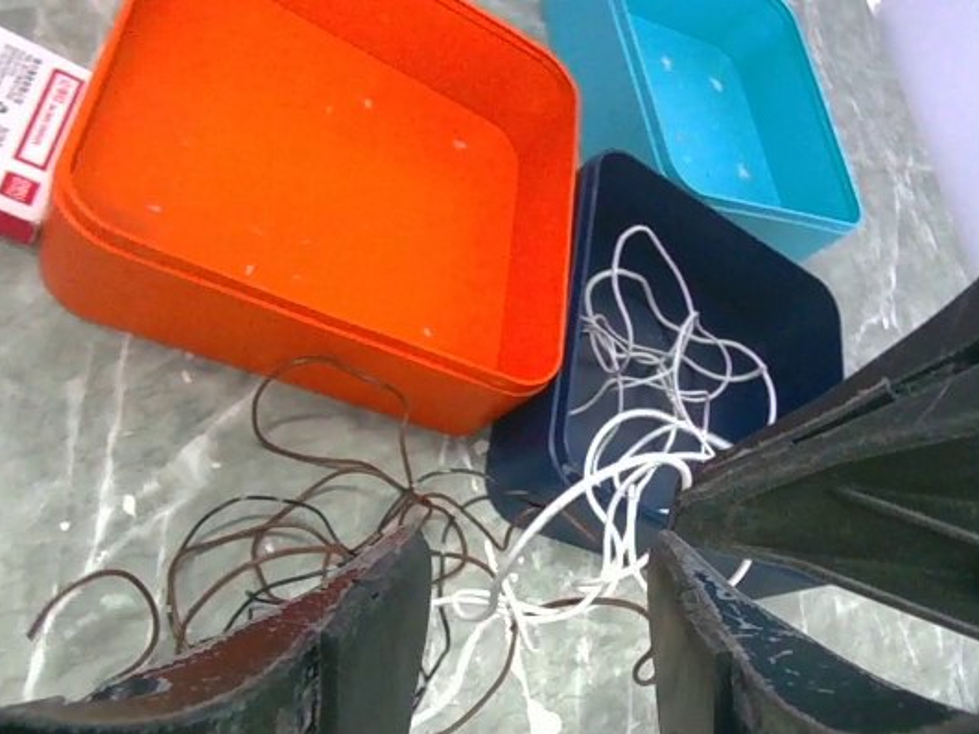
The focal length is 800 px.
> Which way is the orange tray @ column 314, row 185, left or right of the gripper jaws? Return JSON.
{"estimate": "left"}
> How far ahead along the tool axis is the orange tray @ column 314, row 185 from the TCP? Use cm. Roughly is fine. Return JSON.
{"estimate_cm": 23}
